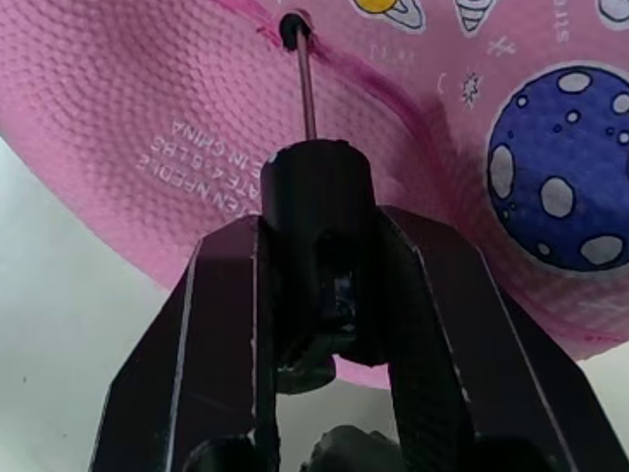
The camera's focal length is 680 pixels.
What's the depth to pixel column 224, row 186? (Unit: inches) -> approximately 4.9in
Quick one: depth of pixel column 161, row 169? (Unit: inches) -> approximately 4.9in
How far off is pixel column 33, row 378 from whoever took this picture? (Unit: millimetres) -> approximately 251mm
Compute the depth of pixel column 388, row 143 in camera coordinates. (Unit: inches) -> approximately 4.4in
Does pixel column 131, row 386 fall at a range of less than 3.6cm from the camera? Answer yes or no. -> no
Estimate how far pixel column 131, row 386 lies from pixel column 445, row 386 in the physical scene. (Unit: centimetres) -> approximately 3.0cm
